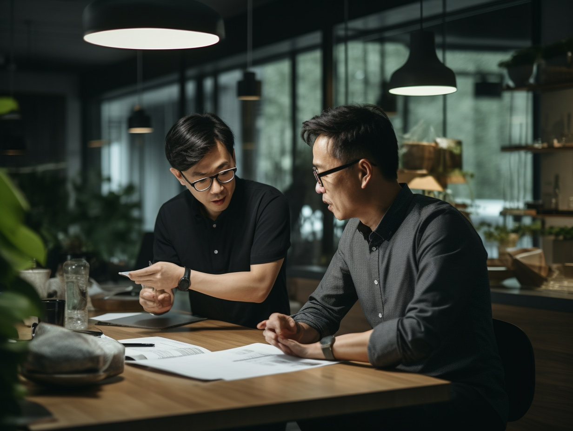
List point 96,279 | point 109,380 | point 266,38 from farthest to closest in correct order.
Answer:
point 266,38
point 96,279
point 109,380

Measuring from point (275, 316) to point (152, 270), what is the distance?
1.98 ft

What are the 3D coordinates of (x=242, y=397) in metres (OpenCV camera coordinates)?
(-0.09, 0.36, 1.27)

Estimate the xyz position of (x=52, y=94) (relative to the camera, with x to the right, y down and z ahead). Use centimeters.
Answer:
(-379, -197, 1038)

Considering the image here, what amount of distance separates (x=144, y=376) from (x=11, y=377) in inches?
20.0

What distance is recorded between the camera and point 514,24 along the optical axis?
4.12m

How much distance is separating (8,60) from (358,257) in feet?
28.9

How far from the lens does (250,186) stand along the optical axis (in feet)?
8.53

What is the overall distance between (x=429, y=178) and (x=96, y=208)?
5.37 metres

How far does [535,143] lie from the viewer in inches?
157

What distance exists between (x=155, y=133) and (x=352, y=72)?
4109 millimetres

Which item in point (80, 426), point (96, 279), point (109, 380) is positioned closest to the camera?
point (80, 426)

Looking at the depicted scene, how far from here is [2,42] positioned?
8.23m

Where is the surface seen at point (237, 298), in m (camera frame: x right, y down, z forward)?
(-0.17, 0.30, 2.30)

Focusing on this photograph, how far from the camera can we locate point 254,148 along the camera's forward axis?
21.8ft

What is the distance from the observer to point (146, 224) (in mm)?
9039

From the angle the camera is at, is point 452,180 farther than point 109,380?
Yes

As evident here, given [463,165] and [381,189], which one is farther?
[463,165]

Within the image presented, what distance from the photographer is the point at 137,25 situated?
185 centimetres

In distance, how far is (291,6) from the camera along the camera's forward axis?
598 centimetres

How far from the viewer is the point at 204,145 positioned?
7.82 feet

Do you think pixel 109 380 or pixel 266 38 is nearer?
pixel 109 380

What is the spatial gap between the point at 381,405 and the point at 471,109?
11.2ft
